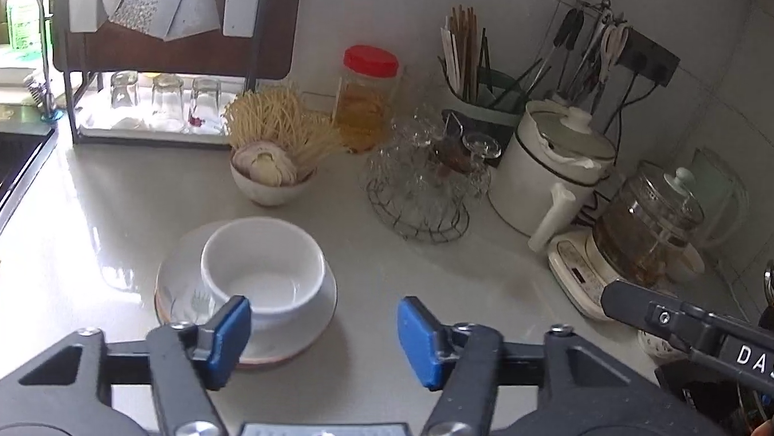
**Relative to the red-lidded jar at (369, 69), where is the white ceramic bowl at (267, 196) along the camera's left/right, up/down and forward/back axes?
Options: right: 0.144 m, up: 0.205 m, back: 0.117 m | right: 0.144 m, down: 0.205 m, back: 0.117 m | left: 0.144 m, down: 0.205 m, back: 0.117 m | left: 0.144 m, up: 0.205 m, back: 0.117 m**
left: 0.144 m, down: 0.205 m, back: 0.117 m

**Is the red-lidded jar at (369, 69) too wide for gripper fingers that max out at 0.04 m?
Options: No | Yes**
Yes

